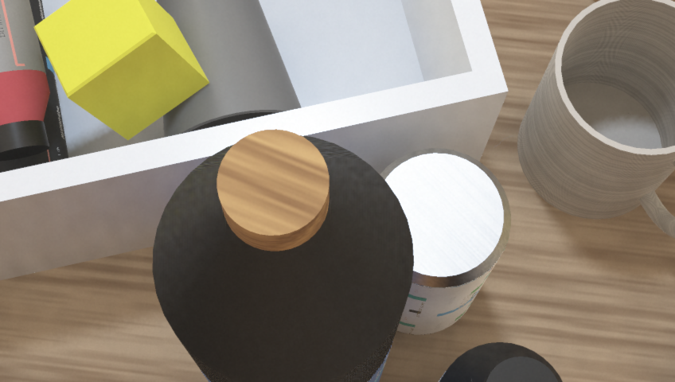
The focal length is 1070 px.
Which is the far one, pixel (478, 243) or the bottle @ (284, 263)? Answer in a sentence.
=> Pixel (478, 243) is more distant.
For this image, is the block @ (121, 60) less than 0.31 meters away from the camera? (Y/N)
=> N.
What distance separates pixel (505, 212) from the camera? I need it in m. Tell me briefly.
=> Around 0.483 meters.
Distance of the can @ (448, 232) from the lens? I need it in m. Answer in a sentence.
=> It's roughly 0.479 meters from the lens.
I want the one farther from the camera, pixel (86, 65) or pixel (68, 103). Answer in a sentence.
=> Pixel (68, 103), it's more distant.
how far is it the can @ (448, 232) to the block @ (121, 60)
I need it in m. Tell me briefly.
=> Approximately 0.172 meters.
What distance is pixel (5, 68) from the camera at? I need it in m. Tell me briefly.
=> Depth: 0.524 meters.
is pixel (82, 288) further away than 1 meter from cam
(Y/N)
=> N.
